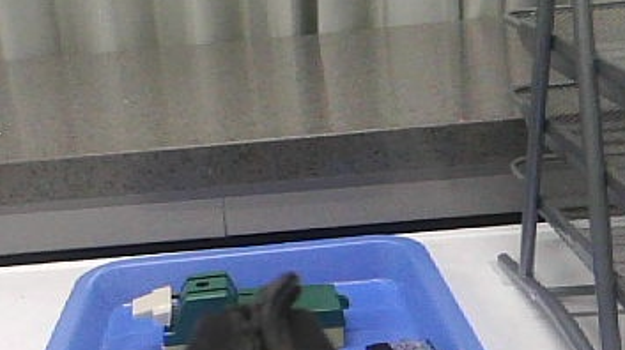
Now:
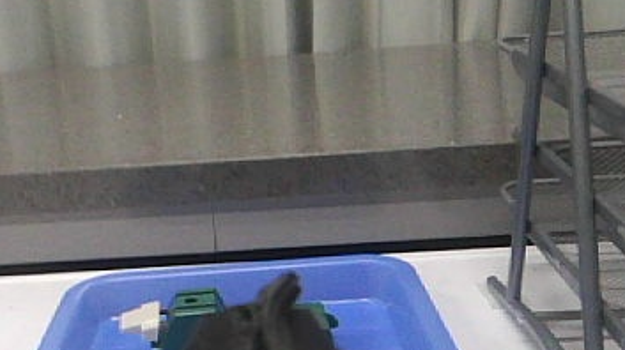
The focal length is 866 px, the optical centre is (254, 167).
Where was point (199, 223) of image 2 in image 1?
[208, 207]
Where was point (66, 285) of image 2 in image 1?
[77, 273]
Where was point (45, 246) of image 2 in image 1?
[55, 234]
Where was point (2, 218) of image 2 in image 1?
[12, 206]
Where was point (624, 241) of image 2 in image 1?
out of view
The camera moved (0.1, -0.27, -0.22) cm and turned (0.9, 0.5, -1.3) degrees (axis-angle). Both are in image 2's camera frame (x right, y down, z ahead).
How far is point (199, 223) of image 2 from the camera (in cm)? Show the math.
Same point in image 1: (208, 207)
Lens distortion: small
Corrected for the turn = (208, 207) rotated by (-0.9, -0.5, 1.3) degrees = (199, 220)
Disparity in y = 220 - 223 = -3 px, too small to triangulate
Depth by eye ≈ 76.0 cm
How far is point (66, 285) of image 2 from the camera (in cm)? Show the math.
Same point in image 1: (77, 273)
Lens distortion: small
Corrected for the turn = (77, 273) rotated by (-0.9, -0.5, 1.3) degrees = (66, 283)
Disparity in y = 283 - 285 = -2 px, too small to triangulate
Depth by eye ≈ 73.7 cm
